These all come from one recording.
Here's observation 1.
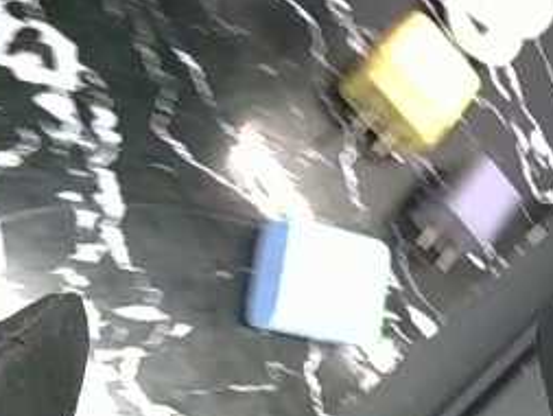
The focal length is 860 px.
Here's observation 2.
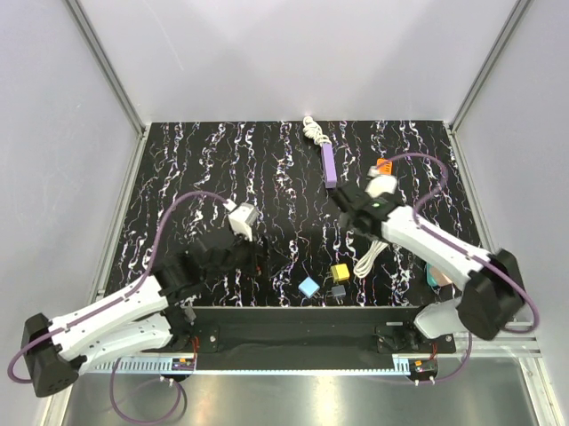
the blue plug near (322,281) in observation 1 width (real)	5 centimetres.
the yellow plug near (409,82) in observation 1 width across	6 centimetres.
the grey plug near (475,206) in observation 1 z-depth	35 centimetres.
